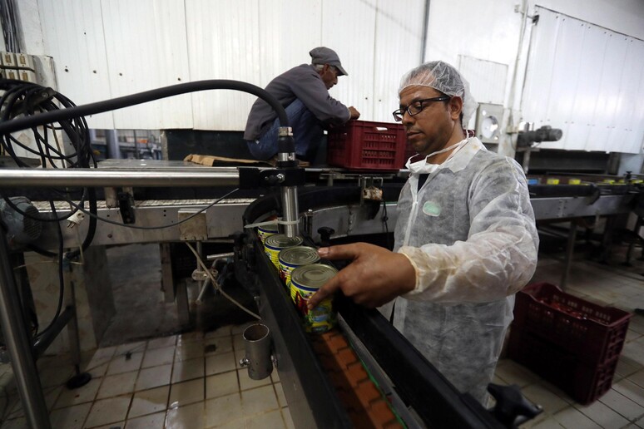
[INFO] the stainless steel cylinder at <257, 352> real-world length: 0.126m
[INFO] length of the eyeglasses: 0.164m
[INFO] approx. length of the canned food tin at <307, 289>: 0.129m
[INFO] the metal pipe at <289, 210> width across: 0.042m
[INFO] depth of the eyeglasses: 0.922m
